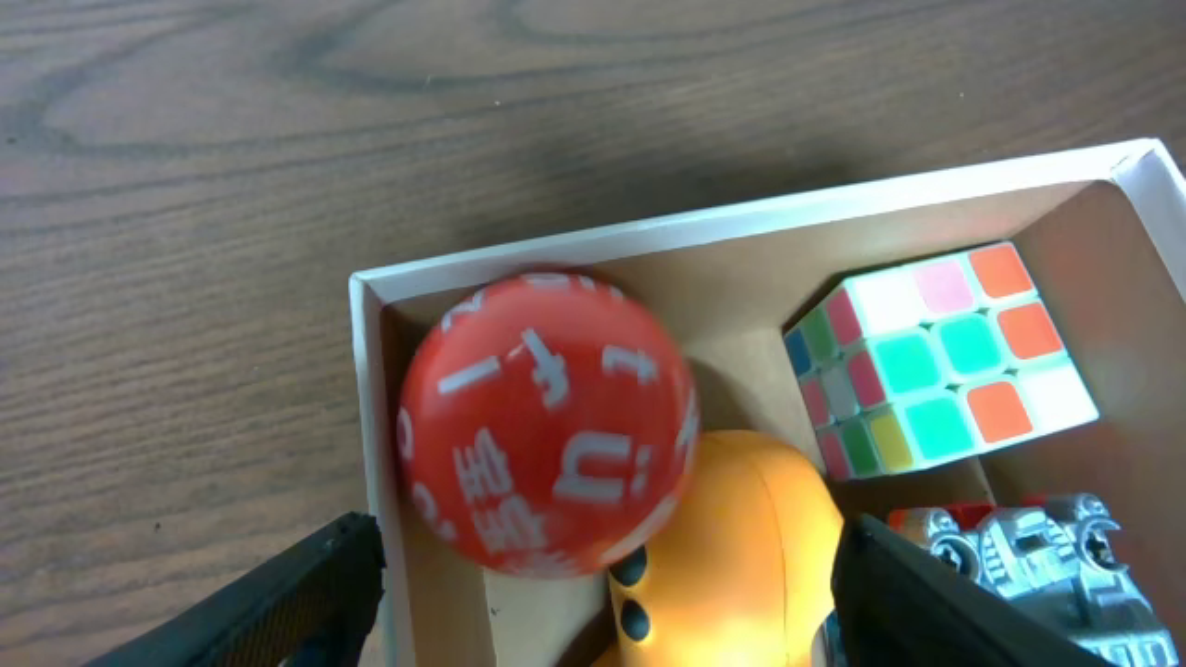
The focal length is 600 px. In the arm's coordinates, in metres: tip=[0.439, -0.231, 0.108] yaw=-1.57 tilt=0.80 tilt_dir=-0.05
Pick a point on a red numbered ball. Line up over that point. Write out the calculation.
Red numbered ball: at (549, 419)
Going straight down, the gripper lands at: (590, 548)
Offset right in the image ≈ -0.008 m
Offset up in the image ≈ 0.021 m
Image right, in the arm's axes = (cos(yaw), sin(yaw)) = (cos(-1.57), sin(-1.57)) = (0.001, -1.000)
Image up, in the arm's axes = (-sin(yaw), cos(yaw)) = (1.000, 0.001)
Move = offset right × image right + offset up × image up = -0.008 × (0.001, -1.000) + 0.021 × (1.000, 0.001) = (0.021, 0.008) m
Target = tip + move = (0.439, -0.231) + (0.021, 0.008) = (0.460, -0.223) m
Distance to move = √(0.021² + 0.008²) = 0.022 m
Lined up already (within 0.02 m)? 0.022 ≥ 0.02, so no
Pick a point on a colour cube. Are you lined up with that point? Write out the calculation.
Colour cube: at (933, 364)
Going straight down, the gripper lands at: (590, 548)
Offset right in the image ≈ 0.095 m
Offset up in the image ≈ 0.049 m
Image right, in the arm's axes = (cos(yaw), sin(yaw)) = (cos(-1.57), sin(-1.57)) = (0.001, -1.000)
Image up, in the arm's axes = (-sin(yaw), cos(yaw)) = (1.000, 0.001)
Move = offset right × image right + offset up × image up = 0.095 × (0.001, -1.000) + 0.049 × (1.000, 0.001) = (0.049, -0.095) m
Target = tip + move = (0.439, -0.231) + (0.049, -0.095) = (0.488, -0.326) m
Distance to move = √(0.049² + (-0.095)²) = 0.107 m
Lined up (within 0.02 m)? 0.107 ≥ 0.02, so no
